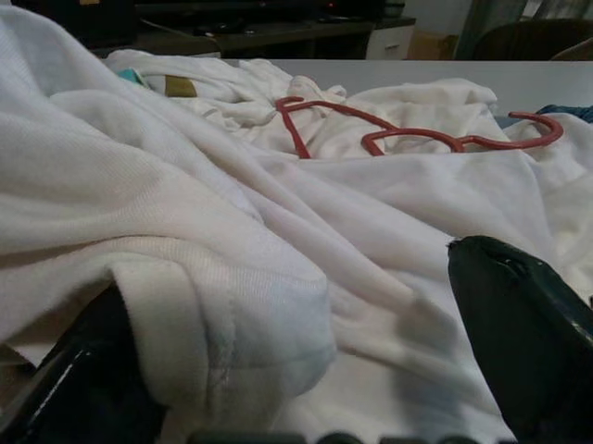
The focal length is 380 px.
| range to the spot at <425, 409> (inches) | 3.9 |
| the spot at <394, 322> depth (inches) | 4.3 |
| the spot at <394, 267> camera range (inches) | 4.8 |
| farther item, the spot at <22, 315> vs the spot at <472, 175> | spot at <472, 175> |
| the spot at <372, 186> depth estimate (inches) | 6.1 |
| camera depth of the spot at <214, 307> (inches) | 2.5 |
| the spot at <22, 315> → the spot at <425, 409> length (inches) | 3.8 |
